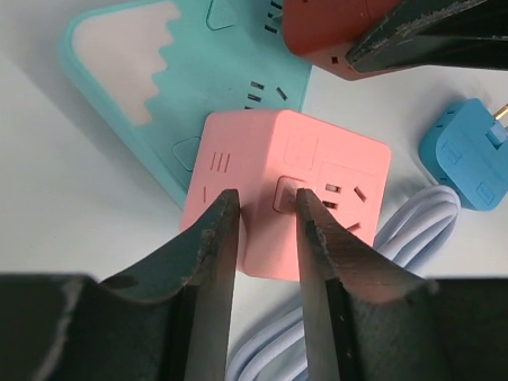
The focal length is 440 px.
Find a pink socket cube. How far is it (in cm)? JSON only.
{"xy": [265, 153], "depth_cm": 15.1}
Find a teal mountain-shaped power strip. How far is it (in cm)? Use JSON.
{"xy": [158, 63], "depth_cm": 19.1}
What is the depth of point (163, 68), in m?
0.192
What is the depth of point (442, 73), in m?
0.291
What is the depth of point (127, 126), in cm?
18.7
